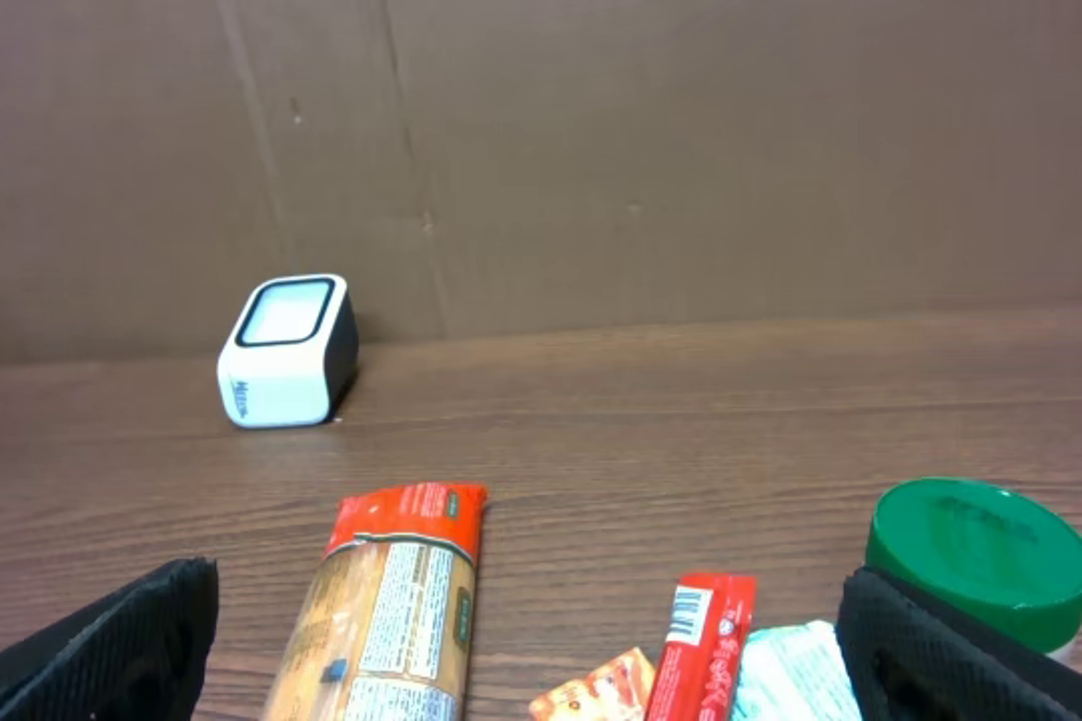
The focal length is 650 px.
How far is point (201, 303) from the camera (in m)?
0.680
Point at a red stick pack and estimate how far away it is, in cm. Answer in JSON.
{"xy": [700, 639], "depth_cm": 25.8}
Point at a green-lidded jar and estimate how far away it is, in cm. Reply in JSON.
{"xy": [980, 555], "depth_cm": 22.1}
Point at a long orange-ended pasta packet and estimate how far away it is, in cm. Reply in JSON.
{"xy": [387, 621], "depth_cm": 28.6}
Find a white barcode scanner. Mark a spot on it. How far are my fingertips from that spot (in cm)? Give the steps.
Where the fingertips would meet: at (529, 596), depth ≈ 9.5 cm
White barcode scanner: at (289, 351), depth ≈ 51.1 cm
Ahead = object depth - fingertip depth = 51.1 - 9.5 = 41.6 cm
Right of the fingertips ≈ -19.0 cm
Down from the fingertips ≈ -4.0 cm
Straight-line distance = sqrt(ahead^2 + right^2 + down^2) = sqrt(41.6^2 + (-19.0)^2 + (-4.0)^2) = 45.9 cm
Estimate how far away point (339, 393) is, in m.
0.572
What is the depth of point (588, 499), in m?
0.403
